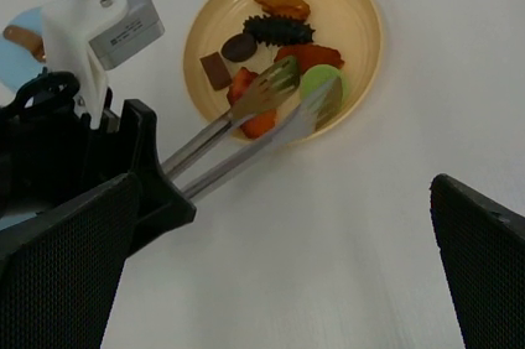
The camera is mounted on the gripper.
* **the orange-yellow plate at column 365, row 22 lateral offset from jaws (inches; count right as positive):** 3
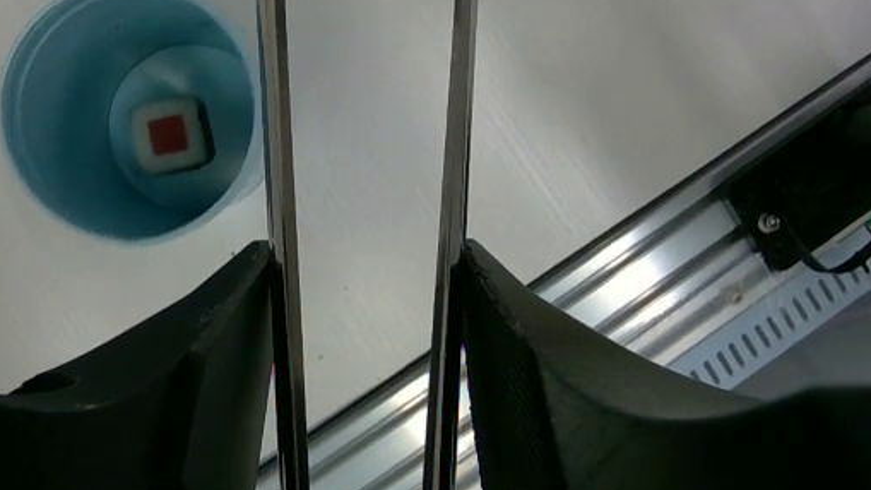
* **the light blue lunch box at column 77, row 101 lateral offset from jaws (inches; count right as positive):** -6
